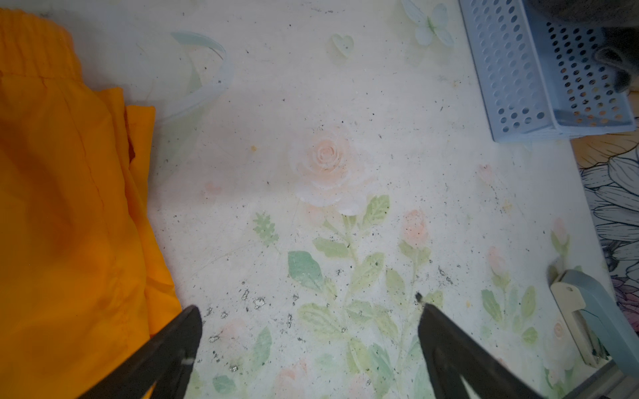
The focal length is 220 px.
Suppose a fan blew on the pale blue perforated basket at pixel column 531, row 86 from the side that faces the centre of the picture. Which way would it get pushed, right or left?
right

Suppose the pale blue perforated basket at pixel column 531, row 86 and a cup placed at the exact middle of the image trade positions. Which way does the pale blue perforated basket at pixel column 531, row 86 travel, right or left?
left

